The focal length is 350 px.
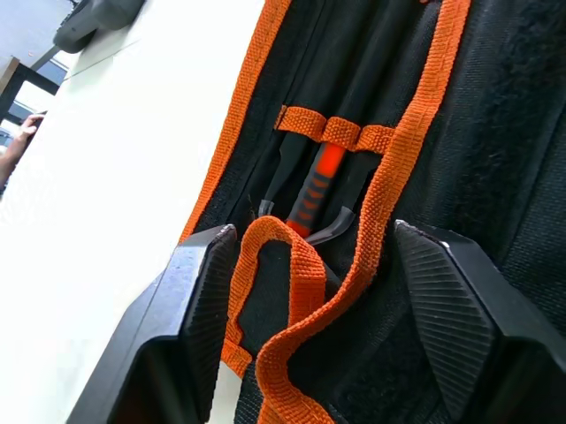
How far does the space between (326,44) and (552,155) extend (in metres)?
0.080

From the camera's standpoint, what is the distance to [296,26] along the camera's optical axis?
0.138 meters

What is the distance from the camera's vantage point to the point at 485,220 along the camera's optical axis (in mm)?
85

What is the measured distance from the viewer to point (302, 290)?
3.90 inches

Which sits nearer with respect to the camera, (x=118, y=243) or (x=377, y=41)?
(x=377, y=41)

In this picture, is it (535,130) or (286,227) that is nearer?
(535,130)

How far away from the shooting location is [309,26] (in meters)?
0.134

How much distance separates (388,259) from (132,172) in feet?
0.670

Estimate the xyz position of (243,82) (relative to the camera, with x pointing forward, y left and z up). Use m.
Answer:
(0.139, 0.016, 0.051)

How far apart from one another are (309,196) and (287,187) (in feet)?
0.043

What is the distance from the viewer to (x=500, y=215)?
0.276ft

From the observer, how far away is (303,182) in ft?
0.388

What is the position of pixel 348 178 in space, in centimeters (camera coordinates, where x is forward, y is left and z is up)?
(11.1, -2.1, 1.0)

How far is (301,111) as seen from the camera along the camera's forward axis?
0.130m

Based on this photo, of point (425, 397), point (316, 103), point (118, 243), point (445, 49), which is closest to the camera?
point (425, 397)

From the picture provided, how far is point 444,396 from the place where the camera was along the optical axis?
69 mm

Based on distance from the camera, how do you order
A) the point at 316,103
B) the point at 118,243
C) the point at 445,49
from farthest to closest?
the point at 118,243, the point at 316,103, the point at 445,49

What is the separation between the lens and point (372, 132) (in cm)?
11.0

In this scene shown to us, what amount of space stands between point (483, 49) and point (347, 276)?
0.238ft

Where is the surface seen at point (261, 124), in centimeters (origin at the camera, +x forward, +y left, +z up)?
(13.4, 0.8, 3.3)

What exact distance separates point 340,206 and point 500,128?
0.047 m

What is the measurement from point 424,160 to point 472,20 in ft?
0.140

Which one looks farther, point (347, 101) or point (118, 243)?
point (118, 243)
